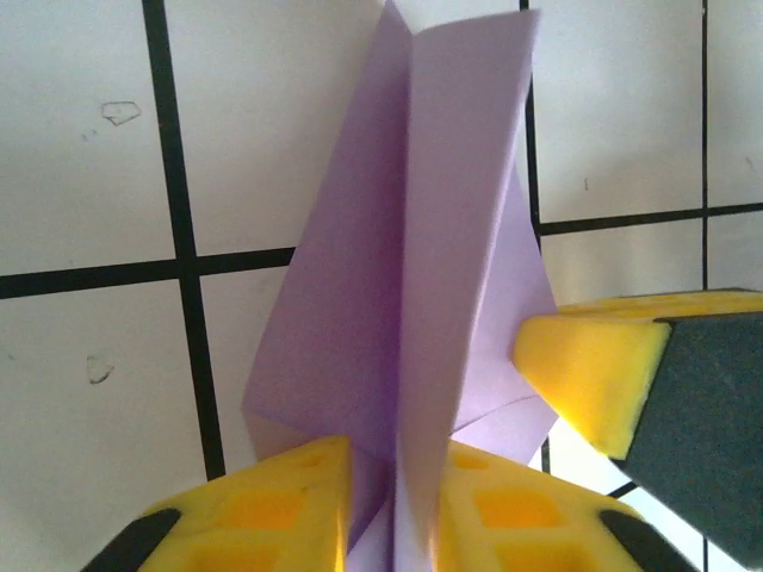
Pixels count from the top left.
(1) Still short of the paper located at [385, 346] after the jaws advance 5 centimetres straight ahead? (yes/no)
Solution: no
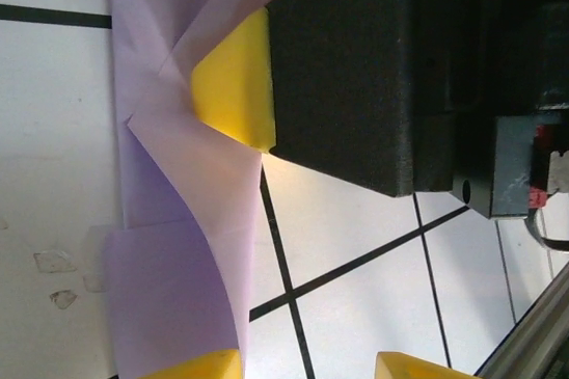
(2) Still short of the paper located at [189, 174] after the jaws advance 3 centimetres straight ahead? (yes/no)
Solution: yes
